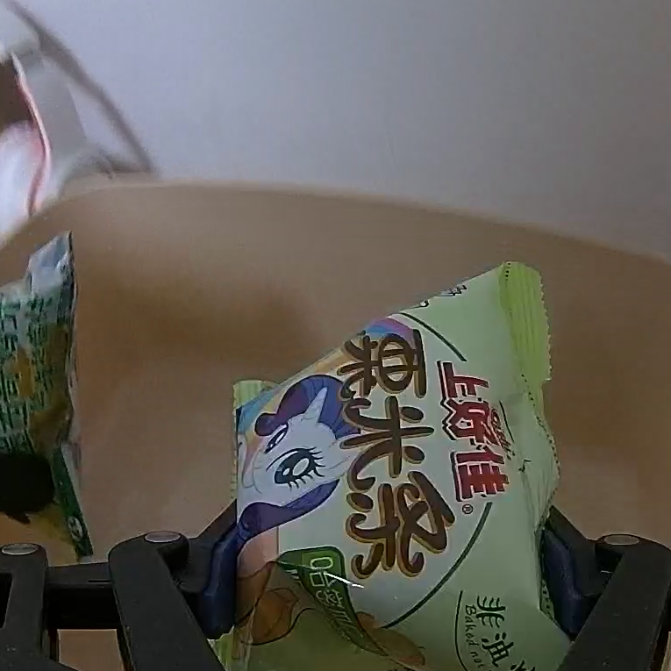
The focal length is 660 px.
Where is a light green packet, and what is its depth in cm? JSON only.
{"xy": [396, 474], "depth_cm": 10.2}
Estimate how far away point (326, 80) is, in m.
0.300
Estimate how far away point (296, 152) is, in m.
0.333
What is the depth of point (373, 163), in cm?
33.2
